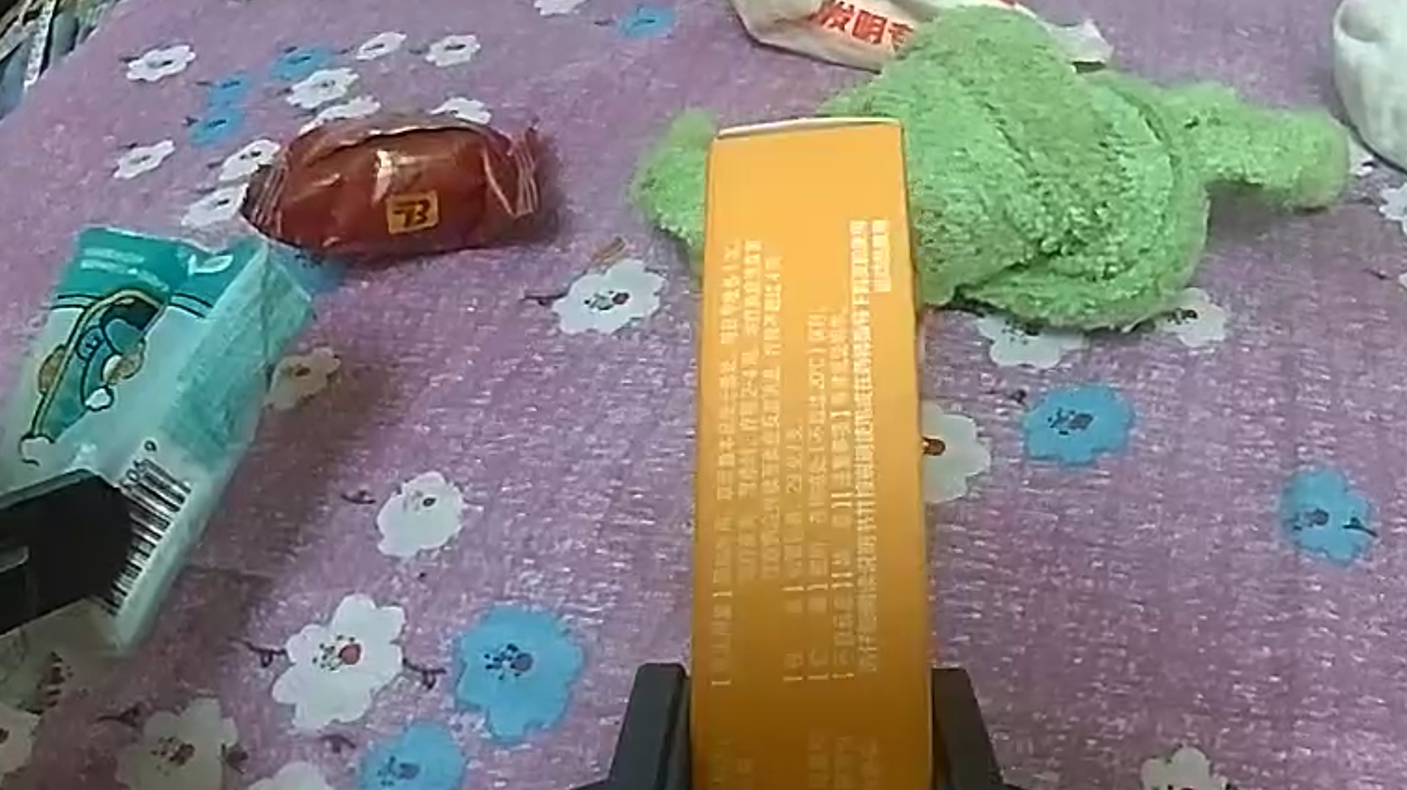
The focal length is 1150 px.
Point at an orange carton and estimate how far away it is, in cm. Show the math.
Position in the image: (813, 648)
Edge pixels: (696, 577), (925, 577)
Span in the image = 925 - 696 = 229 px
Physical span ≈ 2.3 cm
Distance = focal length * physical span / span in the image = 1150 * 2.3 / 229 = 11.6 cm
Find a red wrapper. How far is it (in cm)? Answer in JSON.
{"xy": [410, 185], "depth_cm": 24.8}
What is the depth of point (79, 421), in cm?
16.2
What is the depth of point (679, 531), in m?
0.21
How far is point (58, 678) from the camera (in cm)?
18.3
